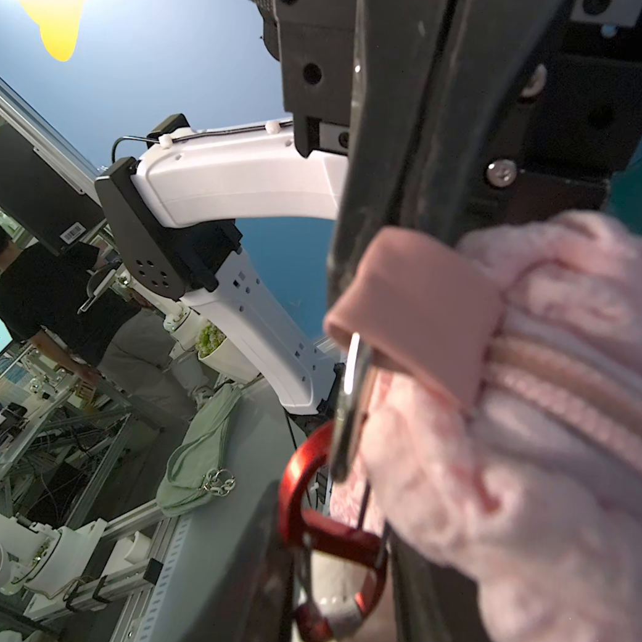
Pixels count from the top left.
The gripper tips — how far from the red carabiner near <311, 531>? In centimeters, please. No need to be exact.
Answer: 2 cm, roughly.
